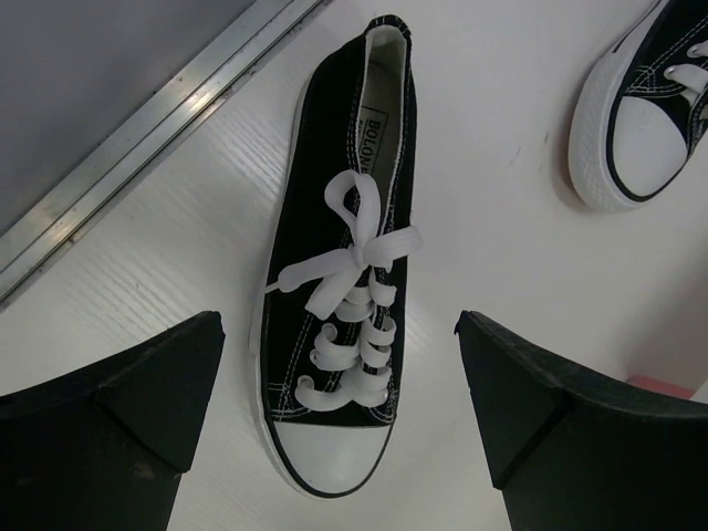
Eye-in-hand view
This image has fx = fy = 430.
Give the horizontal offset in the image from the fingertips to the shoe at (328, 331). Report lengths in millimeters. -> Left 9 millimetres.
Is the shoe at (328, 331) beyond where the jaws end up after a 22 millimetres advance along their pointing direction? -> Yes.
